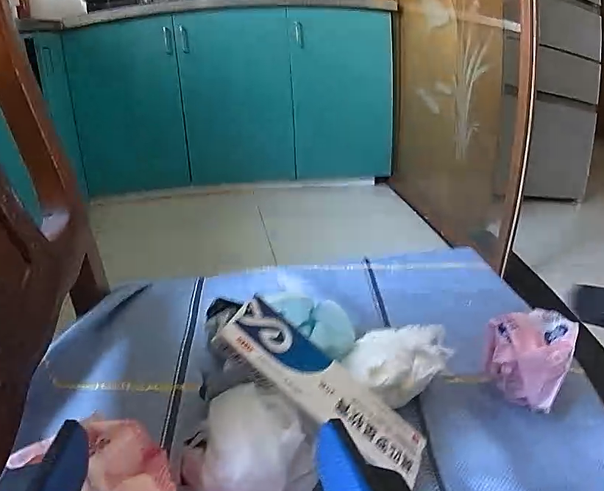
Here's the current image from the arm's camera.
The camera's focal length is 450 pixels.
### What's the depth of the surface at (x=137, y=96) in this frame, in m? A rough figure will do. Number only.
1.56

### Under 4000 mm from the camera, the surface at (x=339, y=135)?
Yes

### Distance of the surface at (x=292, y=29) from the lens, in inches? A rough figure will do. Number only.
62

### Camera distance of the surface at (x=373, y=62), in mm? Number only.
1688

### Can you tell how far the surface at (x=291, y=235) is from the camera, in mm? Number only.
1492

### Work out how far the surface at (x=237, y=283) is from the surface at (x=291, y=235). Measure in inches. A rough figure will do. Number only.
42

